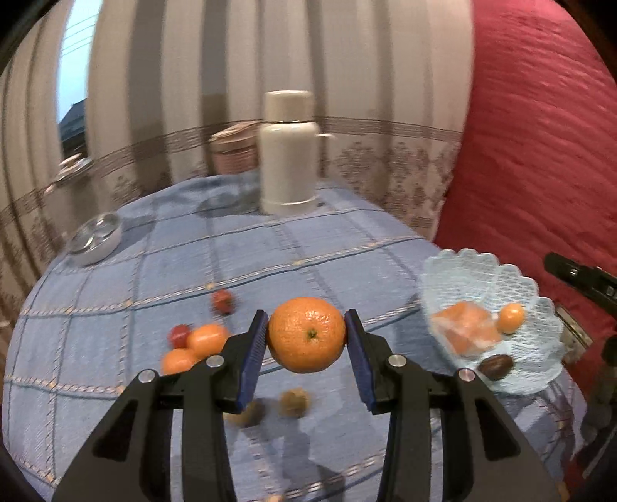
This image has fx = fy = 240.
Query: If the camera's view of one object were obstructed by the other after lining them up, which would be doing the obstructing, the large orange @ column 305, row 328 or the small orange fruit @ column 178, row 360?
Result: The large orange.
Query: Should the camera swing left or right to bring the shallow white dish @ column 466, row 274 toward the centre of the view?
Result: Right.
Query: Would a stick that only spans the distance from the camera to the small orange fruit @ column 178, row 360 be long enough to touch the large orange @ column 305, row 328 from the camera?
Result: Yes.
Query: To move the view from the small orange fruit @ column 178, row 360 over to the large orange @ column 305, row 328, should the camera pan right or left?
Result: Right.
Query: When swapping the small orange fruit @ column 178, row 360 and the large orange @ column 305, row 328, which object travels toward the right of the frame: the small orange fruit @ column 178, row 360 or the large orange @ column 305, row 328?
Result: The small orange fruit.
